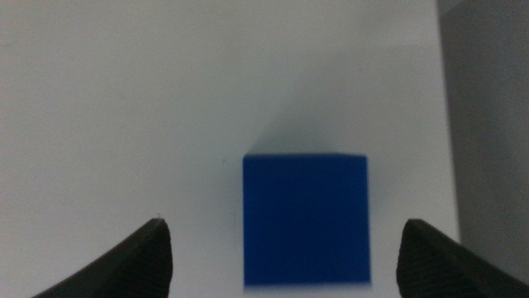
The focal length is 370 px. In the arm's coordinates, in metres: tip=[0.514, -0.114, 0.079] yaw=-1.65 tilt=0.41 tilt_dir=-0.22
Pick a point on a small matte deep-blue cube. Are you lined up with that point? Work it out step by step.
Small matte deep-blue cube: at (306, 189)
Spot straight below the gripper: (276, 240)
Offset right in the image ~ 0.012 m
Offset up in the image ~ 0.019 m
Image right, in the arm's axes = (cos(yaw), sin(yaw)) = (cos(-1.65), sin(-1.65)) = (-0.079, -0.997)
Image up, in the arm's axes = (-sin(yaw), cos(yaw)) = (0.997, -0.079)
Move = offset right * image right + offset up * image up = 0.012 * (-0.079, -0.997) + 0.019 * (0.997, -0.079) = (0.018, -0.013) m
New position = tip + move = (0.514, -0.114) + (0.018, -0.013) = (0.532, -0.127) m
Distance to move = sqrt(0.018**2 + (-0.013)**2) = 0.022 m
Lined up (within 0.02 m)? 0.022 >= 0.02, so no
